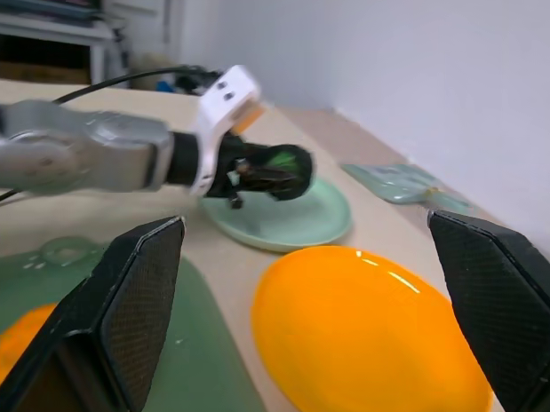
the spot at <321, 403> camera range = 23.9 centimetres
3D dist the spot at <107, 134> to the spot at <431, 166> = 57.9 centimetres
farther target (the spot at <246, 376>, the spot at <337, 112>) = the spot at <337, 112>
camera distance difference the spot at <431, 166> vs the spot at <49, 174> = 42.2 centimetres
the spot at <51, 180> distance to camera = 24.1 centimetres
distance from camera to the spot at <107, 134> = 25.4 centimetres
